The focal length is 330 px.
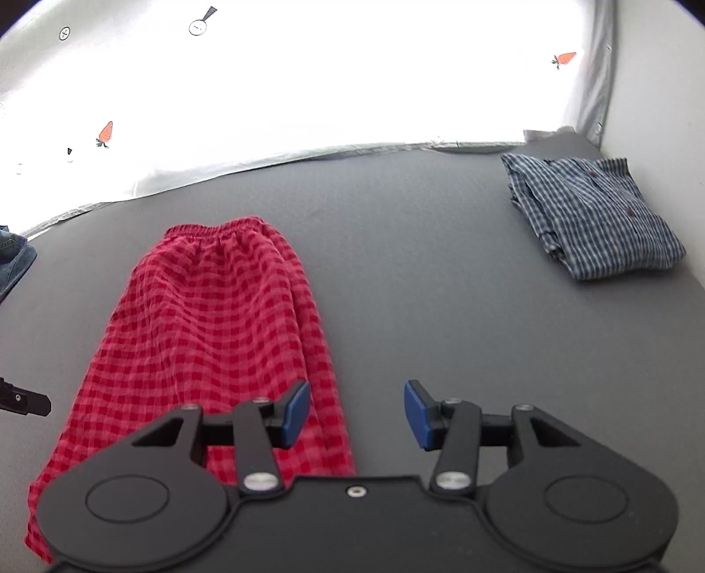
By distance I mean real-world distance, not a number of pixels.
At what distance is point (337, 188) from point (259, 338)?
0.292 m

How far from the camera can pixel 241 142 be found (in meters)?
0.486

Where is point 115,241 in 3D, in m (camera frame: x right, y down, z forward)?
(-0.405, -0.108, 0.428)

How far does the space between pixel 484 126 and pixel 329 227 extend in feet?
1.256

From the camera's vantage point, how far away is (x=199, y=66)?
0.353 m

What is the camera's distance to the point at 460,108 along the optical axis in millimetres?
484

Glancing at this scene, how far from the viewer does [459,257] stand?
34.8 centimetres

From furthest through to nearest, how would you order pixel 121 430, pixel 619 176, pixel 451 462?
pixel 619 176, pixel 121 430, pixel 451 462

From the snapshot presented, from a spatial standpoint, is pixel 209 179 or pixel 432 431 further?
pixel 209 179

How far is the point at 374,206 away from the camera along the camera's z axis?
1.392ft

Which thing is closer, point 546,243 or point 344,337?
point 344,337

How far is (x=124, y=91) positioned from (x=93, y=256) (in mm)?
286

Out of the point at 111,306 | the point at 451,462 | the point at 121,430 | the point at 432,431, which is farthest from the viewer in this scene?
the point at 111,306

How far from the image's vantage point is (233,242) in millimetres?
316

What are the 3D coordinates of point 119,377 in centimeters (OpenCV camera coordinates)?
(-21.9, 6.4, 23.5)

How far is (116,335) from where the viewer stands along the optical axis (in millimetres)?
257

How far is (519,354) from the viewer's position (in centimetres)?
26.2

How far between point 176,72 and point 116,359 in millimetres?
427

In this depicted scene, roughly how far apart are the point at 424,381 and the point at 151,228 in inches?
18.20

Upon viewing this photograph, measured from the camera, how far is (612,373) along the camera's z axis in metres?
0.236

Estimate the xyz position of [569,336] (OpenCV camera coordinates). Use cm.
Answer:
(20.3, 2.9, 26.9)

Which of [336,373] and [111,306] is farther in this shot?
[111,306]

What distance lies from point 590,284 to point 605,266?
0.030 m
